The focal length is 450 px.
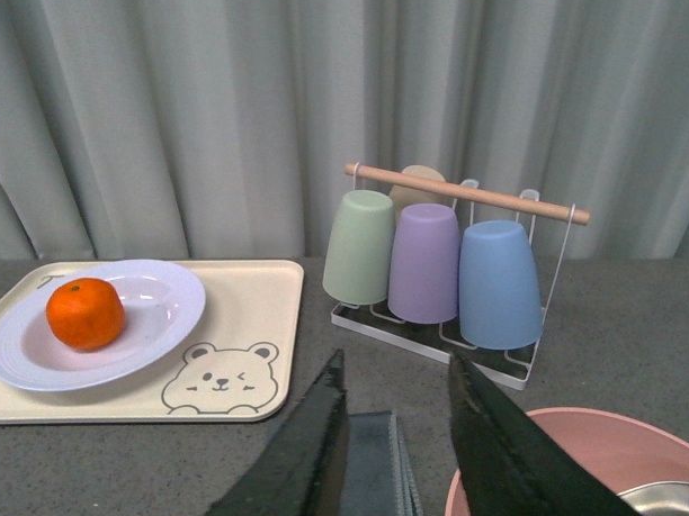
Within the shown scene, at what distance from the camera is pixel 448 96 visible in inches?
22.46

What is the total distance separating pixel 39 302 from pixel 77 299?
10.9 cm

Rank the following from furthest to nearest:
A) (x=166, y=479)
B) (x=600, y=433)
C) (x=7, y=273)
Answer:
(x=7, y=273), (x=166, y=479), (x=600, y=433)

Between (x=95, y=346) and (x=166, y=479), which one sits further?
(x=95, y=346)

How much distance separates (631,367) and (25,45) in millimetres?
797

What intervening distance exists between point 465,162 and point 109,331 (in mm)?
514

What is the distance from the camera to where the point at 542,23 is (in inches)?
20.65

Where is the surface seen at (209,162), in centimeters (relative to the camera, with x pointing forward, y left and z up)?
(60.4, 18.0, 12.8)

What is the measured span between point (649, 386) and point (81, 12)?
0.728m

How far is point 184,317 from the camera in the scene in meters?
0.515

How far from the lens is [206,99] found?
0.557 metres

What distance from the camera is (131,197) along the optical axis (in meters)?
0.617

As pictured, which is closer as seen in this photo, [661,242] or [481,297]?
[481,297]

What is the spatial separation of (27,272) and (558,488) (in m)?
0.773

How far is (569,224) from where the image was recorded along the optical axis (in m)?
0.398

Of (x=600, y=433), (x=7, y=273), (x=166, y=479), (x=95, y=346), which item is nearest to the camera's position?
(x=600, y=433)

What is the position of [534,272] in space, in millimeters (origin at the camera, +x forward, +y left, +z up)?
(412, -176, -14)

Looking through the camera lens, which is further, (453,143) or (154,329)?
(453,143)

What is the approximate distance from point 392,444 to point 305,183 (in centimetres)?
38.8

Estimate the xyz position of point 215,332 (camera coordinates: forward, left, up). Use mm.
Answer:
(536, 154, -89)

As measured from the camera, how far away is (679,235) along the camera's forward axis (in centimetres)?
66.0

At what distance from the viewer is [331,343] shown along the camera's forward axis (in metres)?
0.521

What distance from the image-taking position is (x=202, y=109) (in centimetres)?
56.5
